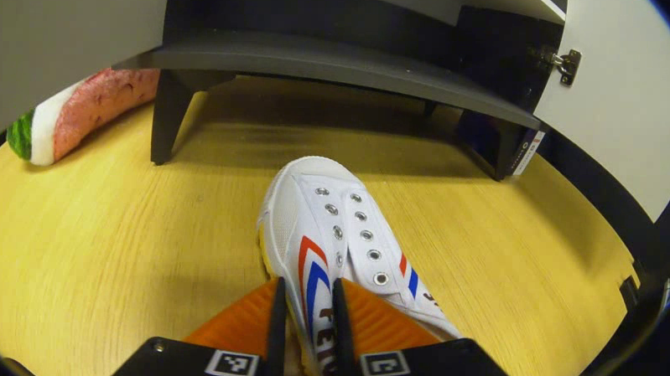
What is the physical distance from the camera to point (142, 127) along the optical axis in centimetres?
26.4

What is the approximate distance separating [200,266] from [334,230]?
97mm

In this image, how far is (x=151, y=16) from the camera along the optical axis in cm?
11.4

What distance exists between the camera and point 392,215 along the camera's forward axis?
0.832 feet

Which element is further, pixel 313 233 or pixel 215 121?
pixel 215 121

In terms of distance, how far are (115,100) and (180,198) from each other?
18.5 cm

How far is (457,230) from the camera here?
25.7 centimetres

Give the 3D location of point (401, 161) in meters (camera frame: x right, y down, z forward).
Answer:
(0.087, -0.039, 0.341)

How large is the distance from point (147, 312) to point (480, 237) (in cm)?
30.7

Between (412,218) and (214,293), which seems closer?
(214,293)

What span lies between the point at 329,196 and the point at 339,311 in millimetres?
101

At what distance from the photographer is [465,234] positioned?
255 millimetres

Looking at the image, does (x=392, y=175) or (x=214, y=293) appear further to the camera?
(x=392, y=175)

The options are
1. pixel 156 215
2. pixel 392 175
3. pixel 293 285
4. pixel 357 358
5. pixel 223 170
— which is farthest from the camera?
pixel 392 175

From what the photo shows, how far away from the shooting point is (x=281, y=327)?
0.099m

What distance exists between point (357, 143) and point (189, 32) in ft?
0.936

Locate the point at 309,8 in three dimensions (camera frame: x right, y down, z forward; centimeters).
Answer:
(-3.7, -34.8, 36.0)

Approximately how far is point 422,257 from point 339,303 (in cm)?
12.3

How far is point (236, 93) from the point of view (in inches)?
15.62

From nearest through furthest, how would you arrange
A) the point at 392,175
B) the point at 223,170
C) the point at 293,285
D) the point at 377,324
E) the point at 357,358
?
the point at 357,358
the point at 377,324
the point at 293,285
the point at 223,170
the point at 392,175

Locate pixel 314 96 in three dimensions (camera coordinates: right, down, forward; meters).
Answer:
(-0.035, -0.185, 0.451)

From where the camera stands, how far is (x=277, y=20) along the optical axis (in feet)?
1.198

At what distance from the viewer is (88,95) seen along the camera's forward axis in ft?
0.579
